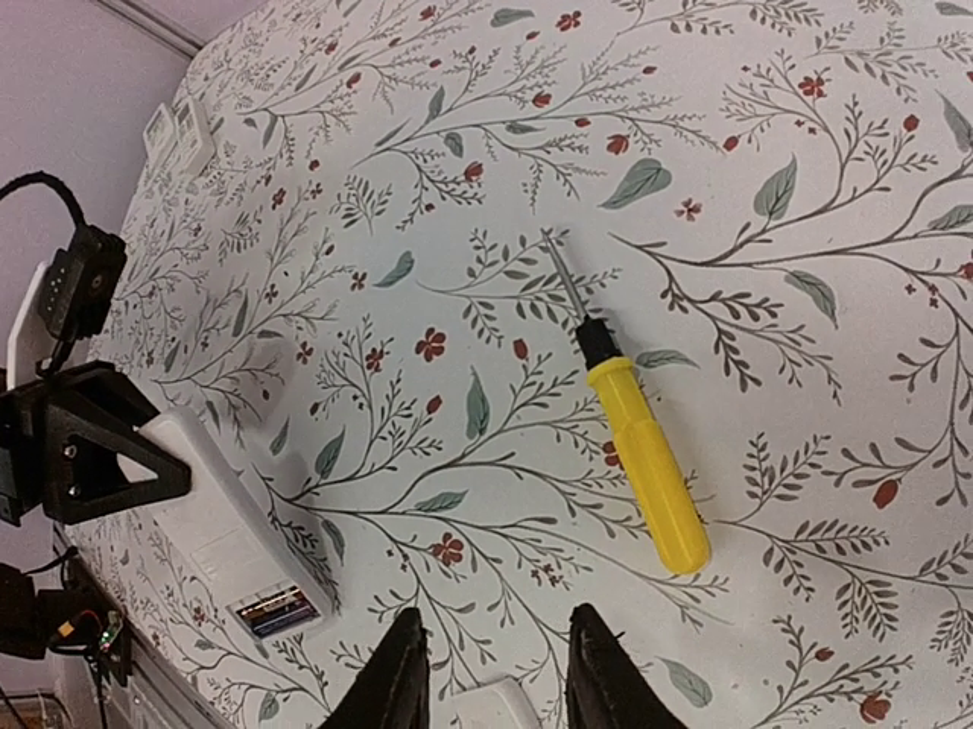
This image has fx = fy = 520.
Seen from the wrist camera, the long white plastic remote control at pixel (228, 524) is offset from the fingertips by 0.124 metres to the left.
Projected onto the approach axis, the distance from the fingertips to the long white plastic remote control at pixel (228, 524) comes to 0.101 metres.
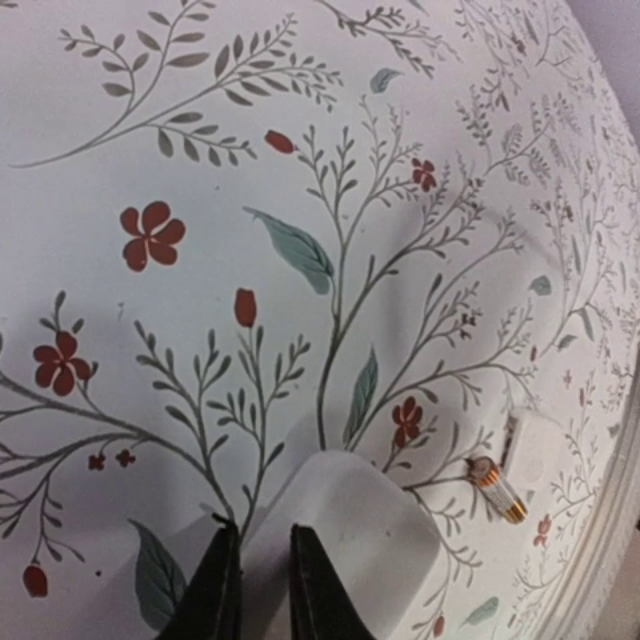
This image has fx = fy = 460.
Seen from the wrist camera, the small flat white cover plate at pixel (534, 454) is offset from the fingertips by 0.118 metres to the right.
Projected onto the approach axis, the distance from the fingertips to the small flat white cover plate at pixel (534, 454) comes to 0.065 metres.
